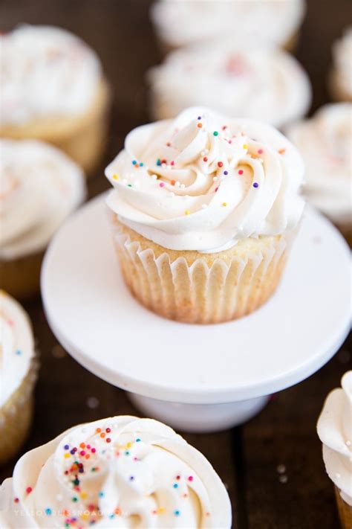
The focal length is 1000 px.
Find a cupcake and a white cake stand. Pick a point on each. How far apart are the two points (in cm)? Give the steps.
Cupcake: at (203, 213), depth ~ 38.0 cm
White cake stand: at (195, 352), depth ~ 40.2 cm
Gap in the image plane ~ 5.4 cm
Depth gap = 40.2 - 38.0 = 2.2 cm
Total distance = sqrt(gap in the image plane**2 + depth gap**2) = sqrt(5.4**2 + 2.2**2) = 5.8 cm
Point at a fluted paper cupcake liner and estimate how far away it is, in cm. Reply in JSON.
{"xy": [201, 277], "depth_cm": 39.8}
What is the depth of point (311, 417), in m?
0.46
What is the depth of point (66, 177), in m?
0.54
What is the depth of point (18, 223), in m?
0.49
